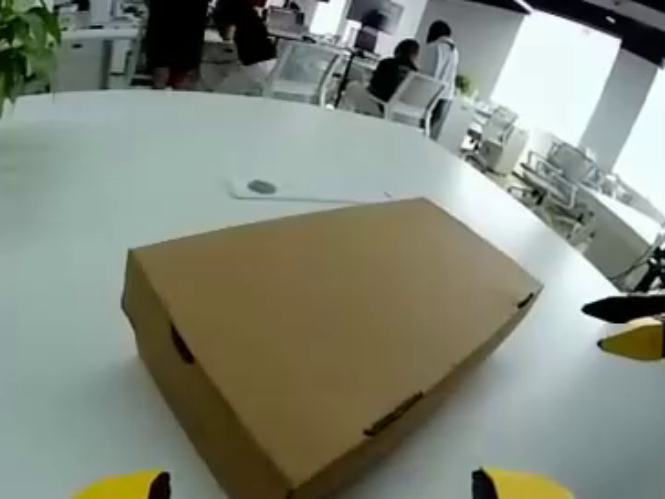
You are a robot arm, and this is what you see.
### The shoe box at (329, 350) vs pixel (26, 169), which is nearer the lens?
shoe box at (329, 350)

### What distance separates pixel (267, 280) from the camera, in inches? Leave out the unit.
8.1

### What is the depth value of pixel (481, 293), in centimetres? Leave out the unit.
26.4

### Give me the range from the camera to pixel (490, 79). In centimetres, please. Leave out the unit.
535.4

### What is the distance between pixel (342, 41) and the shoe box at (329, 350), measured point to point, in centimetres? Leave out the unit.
481.7

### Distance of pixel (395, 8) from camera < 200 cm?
no

